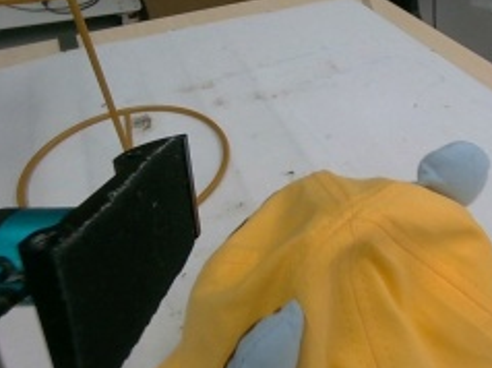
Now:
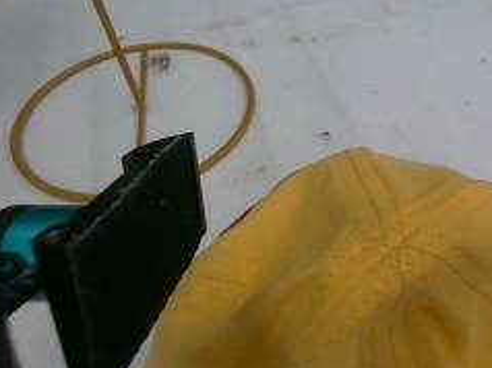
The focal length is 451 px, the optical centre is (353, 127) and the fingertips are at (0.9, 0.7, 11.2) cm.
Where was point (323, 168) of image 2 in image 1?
[297, 185]
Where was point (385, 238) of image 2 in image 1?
[342, 215]
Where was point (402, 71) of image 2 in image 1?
[350, 117]
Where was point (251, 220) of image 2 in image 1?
[250, 224]
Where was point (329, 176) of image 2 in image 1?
[303, 188]
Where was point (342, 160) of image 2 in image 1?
[310, 178]
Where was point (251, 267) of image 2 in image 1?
[254, 253]
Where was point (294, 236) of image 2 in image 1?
[282, 230]
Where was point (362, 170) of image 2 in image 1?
[324, 182]
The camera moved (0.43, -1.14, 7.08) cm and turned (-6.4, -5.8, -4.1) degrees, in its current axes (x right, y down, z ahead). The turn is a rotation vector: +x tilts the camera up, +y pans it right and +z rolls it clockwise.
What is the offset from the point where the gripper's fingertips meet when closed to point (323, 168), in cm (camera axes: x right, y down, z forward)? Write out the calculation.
Match in image 1: (297, 185)
Lens distortion: small
Corrected for the turn = (297, 185) rotated by (6.4, 5.8, 4.1) degrees = (341, 132)
Parallax in y = 132 − 168 = -36 px
Pixels from centre = 132 − 127 = 5 px
Depth = (focal length × move down − pixels from centre × move ahead) / parallax = (451 × (-1.14) − 5 × 7.08) / (-36) = (-514.14 − 35.4) / (-36) = -549.54 / (-36) = 15.3 cm
Right of the camera = (x − centre x) × depth / focal length = (323 − 353) × 15.3 / 451 = -1.0 cm
Down from the camera = (y − centre y) × depth / focal length = (168 − 127) × 15.3 / 451 = 1.4 cm
Offset = (right, down, depth) − fingertips = (-1.0, 1.4, 15.3) − (0.9, 0.7, 11.2) = (-1.9, 0.7, 4.1) cm
Between the fingers? no
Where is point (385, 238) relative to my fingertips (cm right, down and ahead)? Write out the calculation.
Match in image 1: (342, 215)
Lens distortion: small
Corrected for the turn = (342, 215) rotated by (6.4, 5.8, 4.1) degrees = (383, 164)
Parallax in y = 164 − 238 = -74 px
Pixels from centre = 164 − 127 = 37 px
Depth = (focal length × move down − pixels from centre × move ahead) / parallax = (451 × (-1.14) − 37 × 7.08) / (-74) = (-514.14 − 261.96) / (-74) = -776.1 / (-74) = 10.5 cm
Right of the camera = (x − centre x) × depth / focal length = (385 − 353) × 10.5 / 451 = 0.7 cm
Down from the camera = (y − centre y) × depth / focal length = (238 − 127) × 10.5 / 451 = 2.6 cm
Offset = (right, down, depth) − fingertips = (0.7, 2.6, 10.5) − (0.9, 0.7, 11.2) = (-0.2, 1.9, -0.7) cm
Between the fingers? maybe
